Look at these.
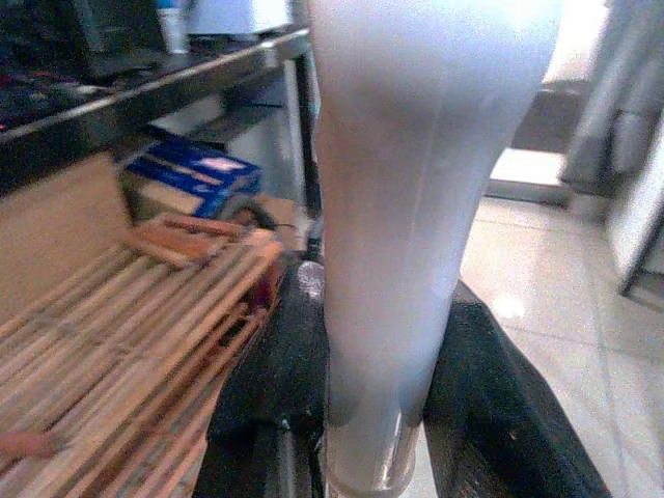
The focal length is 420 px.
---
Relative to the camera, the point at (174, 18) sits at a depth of 92.9cm.
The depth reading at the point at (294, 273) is 7.7cm.
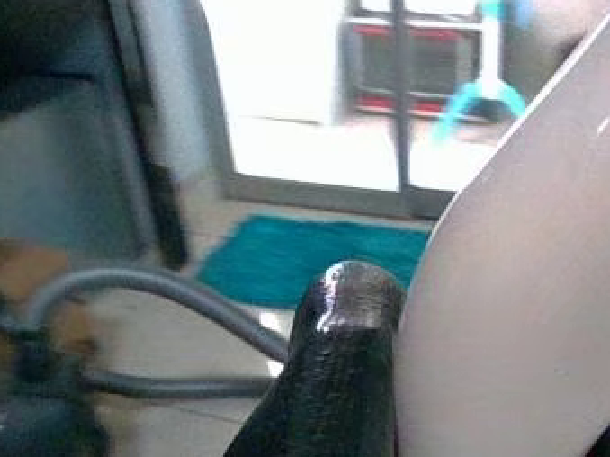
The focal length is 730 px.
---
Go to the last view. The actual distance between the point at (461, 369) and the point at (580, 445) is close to 1.2cm.
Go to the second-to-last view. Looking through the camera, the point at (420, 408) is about 7.6cm away.
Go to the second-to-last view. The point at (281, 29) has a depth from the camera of 115.7cm.
